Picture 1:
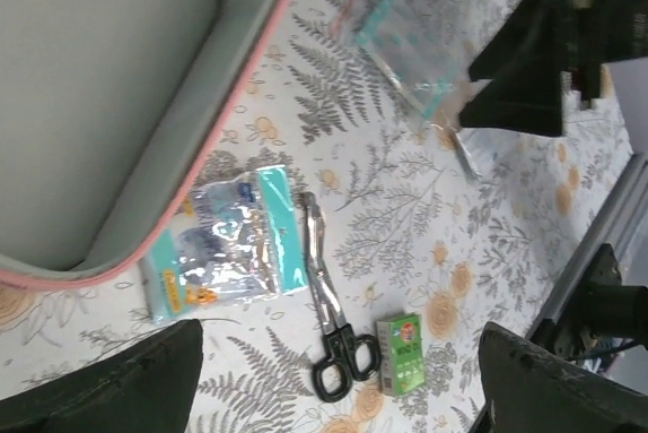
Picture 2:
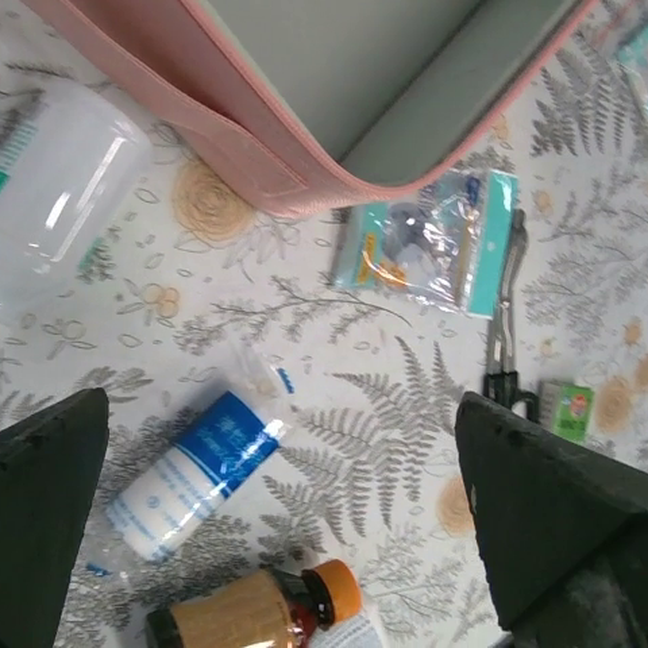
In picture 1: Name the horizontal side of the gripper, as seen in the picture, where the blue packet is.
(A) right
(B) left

(B)

